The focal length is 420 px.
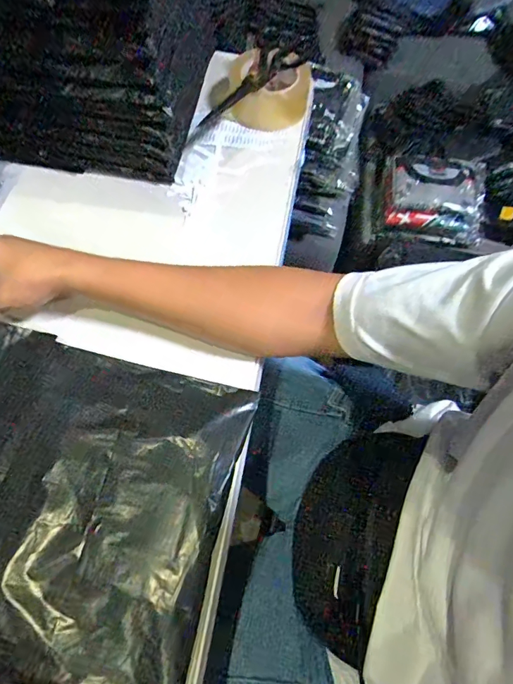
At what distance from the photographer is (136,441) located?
1.283ft

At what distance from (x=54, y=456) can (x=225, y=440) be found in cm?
15.5

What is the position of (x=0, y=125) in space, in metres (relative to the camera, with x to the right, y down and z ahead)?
(-0.304, -0.257, 0.499)

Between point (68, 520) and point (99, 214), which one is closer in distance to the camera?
point (68, 520)

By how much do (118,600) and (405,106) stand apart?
4.294 feet

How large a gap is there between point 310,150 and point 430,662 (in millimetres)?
783

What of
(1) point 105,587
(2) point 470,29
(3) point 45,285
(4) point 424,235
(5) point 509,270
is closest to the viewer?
(5) point 509,270

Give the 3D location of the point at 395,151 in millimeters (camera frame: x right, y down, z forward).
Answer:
(419, -571, 1265)

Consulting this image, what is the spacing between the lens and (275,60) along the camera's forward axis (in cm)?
58.8

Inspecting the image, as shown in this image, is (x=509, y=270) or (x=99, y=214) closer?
(x=509, y=270)

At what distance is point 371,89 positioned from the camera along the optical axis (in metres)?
1.424

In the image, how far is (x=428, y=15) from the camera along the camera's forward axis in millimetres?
1205

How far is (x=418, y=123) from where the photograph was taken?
1.202 m

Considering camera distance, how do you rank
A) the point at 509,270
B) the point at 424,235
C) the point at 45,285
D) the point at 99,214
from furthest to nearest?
1. the point at 424,235
2. the point at 99,214
3. the point at 45,285
4. the point at 509,270

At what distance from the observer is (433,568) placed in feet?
1.274

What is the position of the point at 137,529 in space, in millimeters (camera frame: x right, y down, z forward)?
(-102, 162, 362)

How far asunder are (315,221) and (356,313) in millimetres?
584

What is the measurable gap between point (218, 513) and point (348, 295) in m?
0.225

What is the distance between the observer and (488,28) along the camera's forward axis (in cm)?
119.6

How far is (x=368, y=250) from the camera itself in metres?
1.129

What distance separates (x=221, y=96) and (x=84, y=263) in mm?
354

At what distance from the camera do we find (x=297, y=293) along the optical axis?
399 millimetres

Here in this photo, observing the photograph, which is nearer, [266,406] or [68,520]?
[68,520]
